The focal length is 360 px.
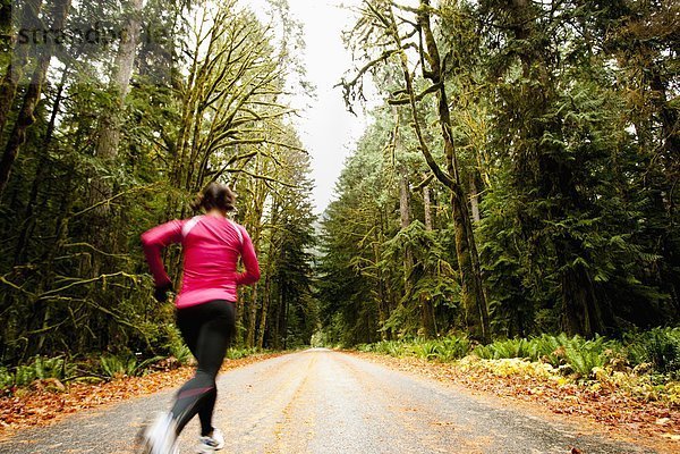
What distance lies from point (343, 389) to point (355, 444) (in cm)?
333

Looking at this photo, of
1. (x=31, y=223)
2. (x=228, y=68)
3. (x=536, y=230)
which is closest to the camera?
(x=31, y=223)

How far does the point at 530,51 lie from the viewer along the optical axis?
944cm

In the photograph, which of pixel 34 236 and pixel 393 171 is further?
pixel 393 171

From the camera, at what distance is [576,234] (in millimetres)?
8469

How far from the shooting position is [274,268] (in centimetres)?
2555

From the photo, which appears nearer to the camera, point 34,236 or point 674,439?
point 674,439

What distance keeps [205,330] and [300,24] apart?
1848 centimetres

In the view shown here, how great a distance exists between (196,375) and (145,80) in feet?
34.4

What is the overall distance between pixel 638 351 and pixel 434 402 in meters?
4.12

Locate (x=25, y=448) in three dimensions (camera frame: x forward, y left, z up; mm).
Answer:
(3109, 2710, -1910)

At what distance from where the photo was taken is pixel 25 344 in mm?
6914

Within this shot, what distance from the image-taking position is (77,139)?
792 centimetres

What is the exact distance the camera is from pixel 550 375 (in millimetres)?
6746

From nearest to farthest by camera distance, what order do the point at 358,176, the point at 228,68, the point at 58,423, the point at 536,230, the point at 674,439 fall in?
the point at 674,439 < the point at 58,423 < the point at 536,230 < the point at 228,68 < the point at 358,176

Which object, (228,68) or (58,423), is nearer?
(58,423)

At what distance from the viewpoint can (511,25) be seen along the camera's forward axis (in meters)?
9.42

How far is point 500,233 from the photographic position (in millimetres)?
11227

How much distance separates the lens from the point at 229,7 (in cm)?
1153

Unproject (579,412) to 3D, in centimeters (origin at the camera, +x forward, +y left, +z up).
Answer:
(457, -303, -235)

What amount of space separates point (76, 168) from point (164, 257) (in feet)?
13.2

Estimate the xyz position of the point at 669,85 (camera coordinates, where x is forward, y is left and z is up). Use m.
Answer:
(7.79, -7.10, 3.04)

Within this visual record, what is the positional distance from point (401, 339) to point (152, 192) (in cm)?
1511
